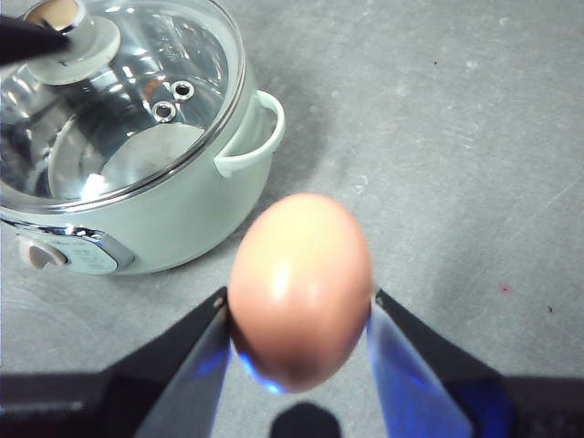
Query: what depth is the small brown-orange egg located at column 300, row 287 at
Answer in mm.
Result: Estimated at 102 mm.
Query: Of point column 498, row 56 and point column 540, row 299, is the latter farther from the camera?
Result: no
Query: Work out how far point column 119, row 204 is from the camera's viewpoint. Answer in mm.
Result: About 277 mm.
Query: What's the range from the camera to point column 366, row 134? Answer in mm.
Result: 447 mm or so.
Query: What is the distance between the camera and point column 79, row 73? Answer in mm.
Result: Somewhere near 288 mm.
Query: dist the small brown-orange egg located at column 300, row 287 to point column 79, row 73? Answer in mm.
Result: Looks like 268 mm.
